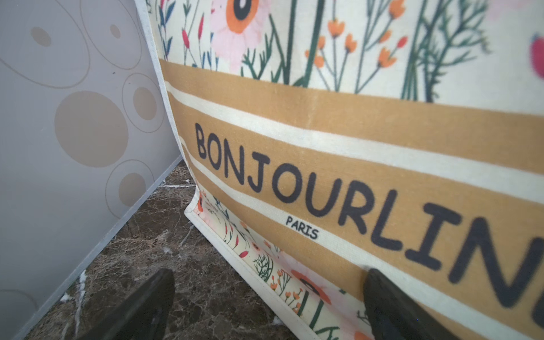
camera distance point x=217, y=294 minus point x=249, y=64 (millimeters) = 90
depth gap point x=119, y=13 vs point x=424, y=66 (millimeters) = 254
camera range to point x=283, y=210 (millimeters) = 127
point x=181, y=170 camera depth (millimeters) = 360
range point x=96, y=316 to point x=283, y=210 (millimeters) = 215
point x=96, y=316 z-depth (millimeters) = 182
